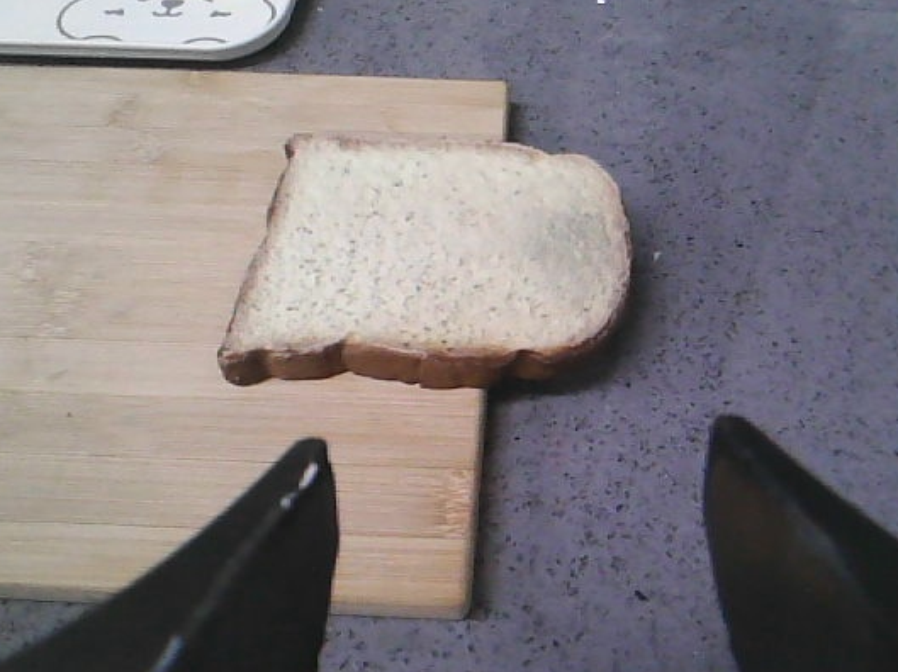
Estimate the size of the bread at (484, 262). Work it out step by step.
Physical span ≈ 13.6 cm
Edges: (253, 258), (628, 265)
Span in the image = √((628 − 253)² + (265 − 258)²) = 375 px
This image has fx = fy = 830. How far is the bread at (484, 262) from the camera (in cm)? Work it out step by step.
Depth = focal length × physical span ÷ span in the image = 830 × 13.6 ÷ 375 = 30.1 cm
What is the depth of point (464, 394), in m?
0.287
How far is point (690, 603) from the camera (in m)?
0.259
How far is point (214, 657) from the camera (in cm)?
7.1
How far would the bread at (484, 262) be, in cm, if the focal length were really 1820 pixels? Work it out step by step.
Depth = focal length × physical span ÷ span in the image = 1820 × 13.6 ÷ 375 = 66.0 cm
